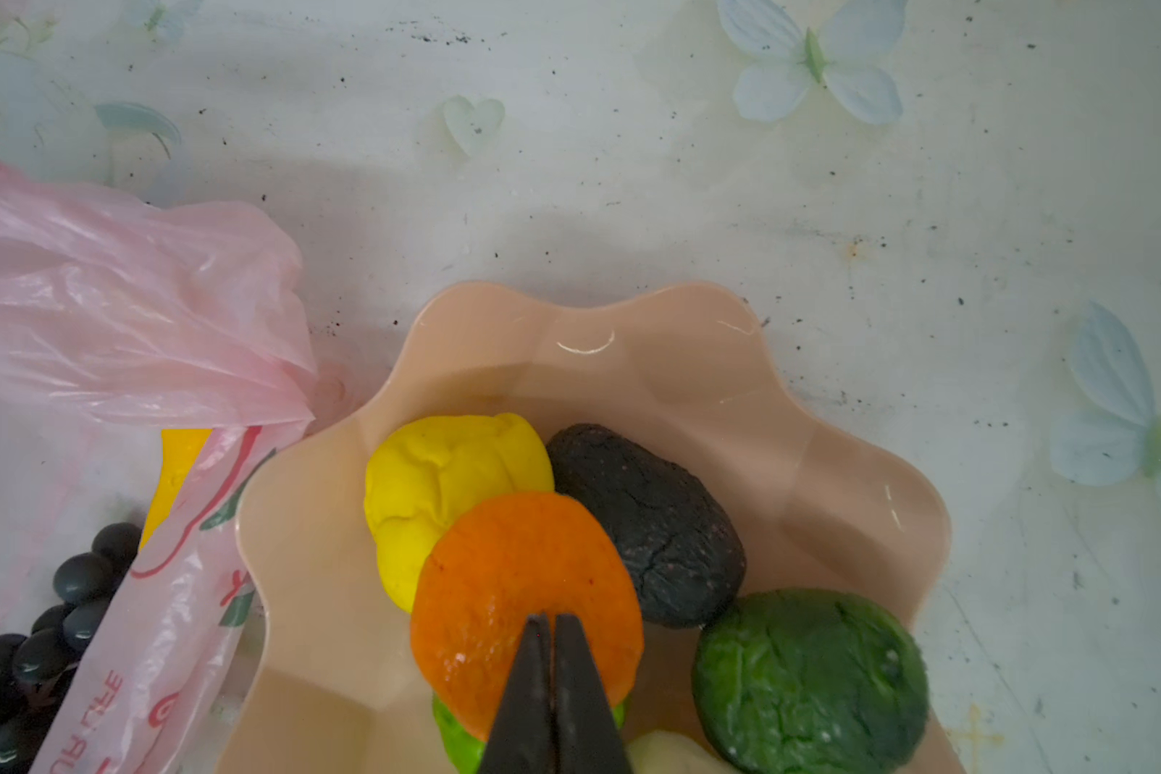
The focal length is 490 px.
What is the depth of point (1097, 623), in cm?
21.7
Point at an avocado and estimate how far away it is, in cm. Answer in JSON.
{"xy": [652, 521], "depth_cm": 17.5}
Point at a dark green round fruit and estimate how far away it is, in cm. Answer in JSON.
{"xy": [809, 664], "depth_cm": 14.8}
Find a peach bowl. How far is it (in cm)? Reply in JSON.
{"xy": [697, 311], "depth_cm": 18.0}
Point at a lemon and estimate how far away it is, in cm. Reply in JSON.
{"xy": [449, 485], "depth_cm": 15.1}
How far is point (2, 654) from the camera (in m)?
0.200
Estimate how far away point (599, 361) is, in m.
0.202
